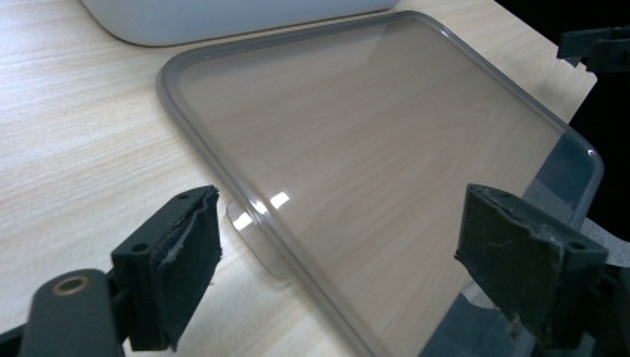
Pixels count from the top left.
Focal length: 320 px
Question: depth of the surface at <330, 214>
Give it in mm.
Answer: About 165 millimeters

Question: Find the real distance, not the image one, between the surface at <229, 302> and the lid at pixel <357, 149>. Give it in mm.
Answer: About 116 millimeters

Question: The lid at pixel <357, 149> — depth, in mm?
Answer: About 200 millimeters

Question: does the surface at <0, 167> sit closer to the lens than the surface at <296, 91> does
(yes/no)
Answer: Yes

